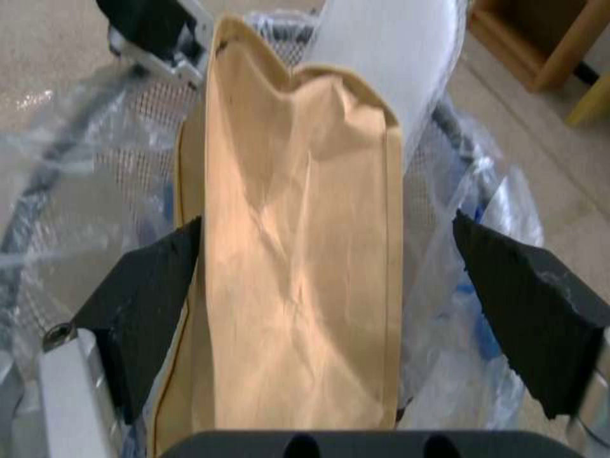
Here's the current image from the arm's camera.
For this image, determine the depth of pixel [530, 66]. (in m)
~1.264 m
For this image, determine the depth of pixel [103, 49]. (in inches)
~29.0 in
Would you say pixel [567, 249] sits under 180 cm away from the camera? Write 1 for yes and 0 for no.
1
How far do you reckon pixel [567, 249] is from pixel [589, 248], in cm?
~8.2 cm
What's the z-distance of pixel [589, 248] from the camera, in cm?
~86.2 cm
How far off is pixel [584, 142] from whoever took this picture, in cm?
~117.5 cm
